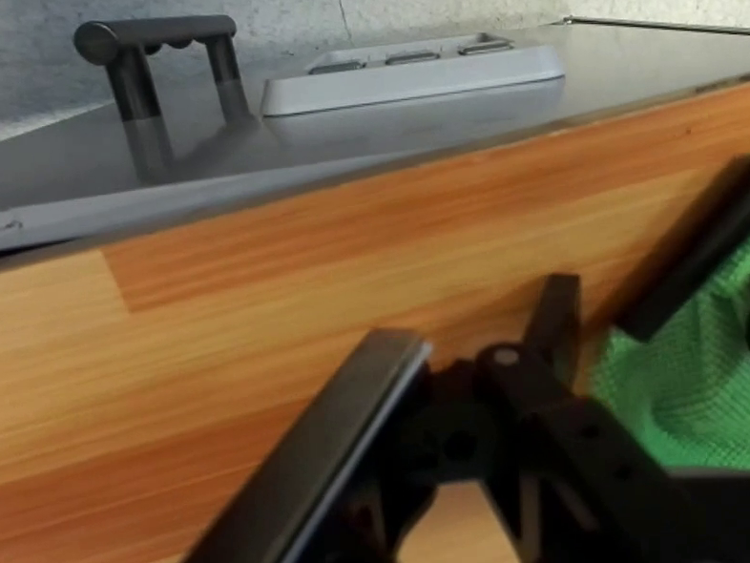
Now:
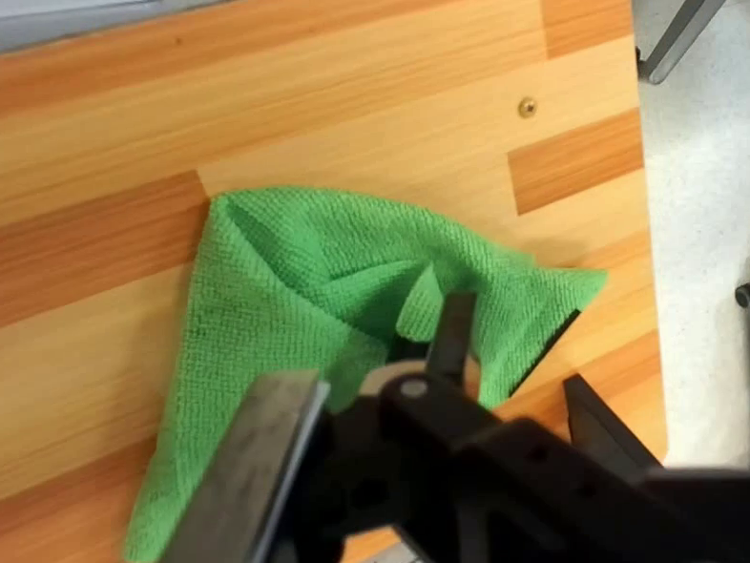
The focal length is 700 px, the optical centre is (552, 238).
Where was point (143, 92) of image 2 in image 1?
[632, 197]
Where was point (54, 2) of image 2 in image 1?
[461, 80]
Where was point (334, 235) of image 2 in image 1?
out of view
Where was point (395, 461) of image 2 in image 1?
on the gripper
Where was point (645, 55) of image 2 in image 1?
out of view
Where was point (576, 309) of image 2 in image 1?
out of view
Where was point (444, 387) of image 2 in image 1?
on the gripper
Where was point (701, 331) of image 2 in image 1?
out of view
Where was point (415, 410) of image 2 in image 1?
on the gripper
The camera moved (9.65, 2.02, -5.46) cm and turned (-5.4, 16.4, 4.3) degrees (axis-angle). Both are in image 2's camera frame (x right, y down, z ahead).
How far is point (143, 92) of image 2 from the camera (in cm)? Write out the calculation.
In image 1: (632, 197)
Lens distortion: small
With the camera's turn undone = (632, 197) rotated by (5.4, -16.4, -4.3) degrees = (424, 131)
Parallax in x = 424 - 143 = 281 px
Pixels from centre = 424 - 552 = -128 px
Depth = (focal length * move right - pixels from centre * move ahead) / parallax = (700 * 9.65 - (-128) * (-5.46)) / 281 = (6755 - 698.88) / 281 = 6056.12 / 281 = 21.6 cm
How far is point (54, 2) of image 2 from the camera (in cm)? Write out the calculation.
In image 1: (461, 80)
Lens distortion: small
With the camera's turn undone = (461, 80) rotated by (5.4, -16.4, -4.3) degrees = (221, 8)
Parallax in x = 221 - 54 = 167 px
Pixels from centre = 221 - 552 = -331 px
Depth = (focal length * move right - pixels from centre * move ahead) / parallax = (700 * 9.65 - (-331) * (-5.46)) / 167 = (6755 - 1807.26) / 167 = 4947.74 / 167 = 29.6 cm
